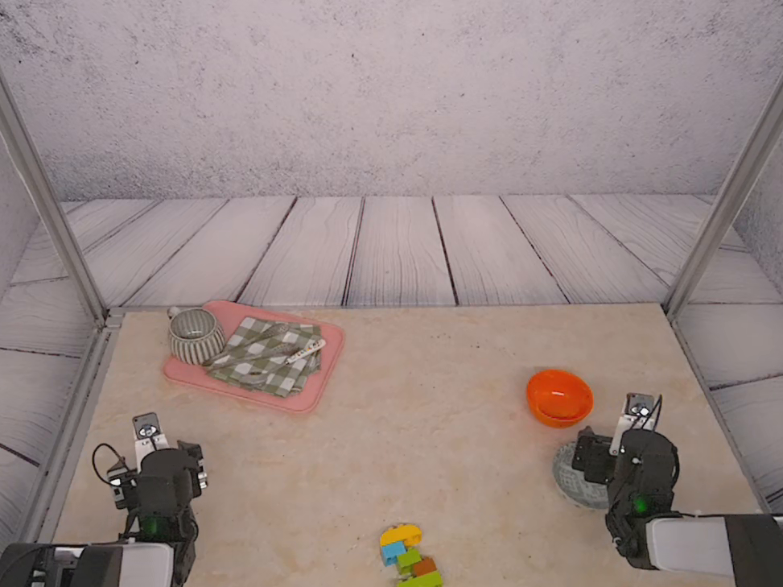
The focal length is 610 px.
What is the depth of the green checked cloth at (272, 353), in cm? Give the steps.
Actual size ~ 17.8 cm
Endpoints: (228, 339), (317, 367)
Apparent size = sqrt((317 - 228)**2 + (367 - 339)**2) = 93 px
Distance from the camera = focal length * actual size / apparent size = 610 * 17.8 / 93 = 116.8 cm
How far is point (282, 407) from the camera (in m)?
1.075
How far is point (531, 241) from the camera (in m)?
1.163
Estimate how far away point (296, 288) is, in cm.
123.9
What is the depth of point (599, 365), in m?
1.145
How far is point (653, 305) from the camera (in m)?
1.254
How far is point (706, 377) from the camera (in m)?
1.182
